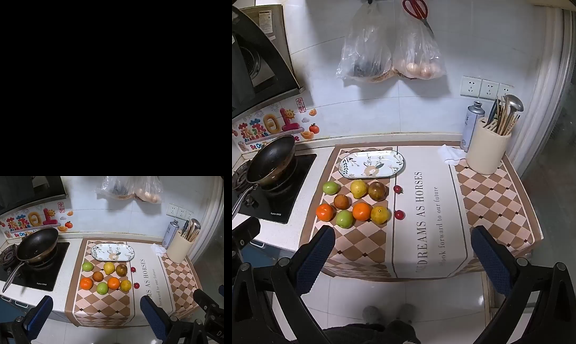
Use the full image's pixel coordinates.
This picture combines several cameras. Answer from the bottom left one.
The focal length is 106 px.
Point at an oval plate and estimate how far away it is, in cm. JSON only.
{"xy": [112, 252], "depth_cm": 67.1}
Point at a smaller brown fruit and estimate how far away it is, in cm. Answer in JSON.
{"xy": [98, 276], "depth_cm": 51.8}
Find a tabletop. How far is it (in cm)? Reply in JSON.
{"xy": [68, 268], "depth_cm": 60.9}
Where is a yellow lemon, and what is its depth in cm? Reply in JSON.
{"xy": [109, 268], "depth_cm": 54.3}
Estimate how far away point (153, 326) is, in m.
0.08
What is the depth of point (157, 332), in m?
0.07
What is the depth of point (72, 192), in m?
0.53
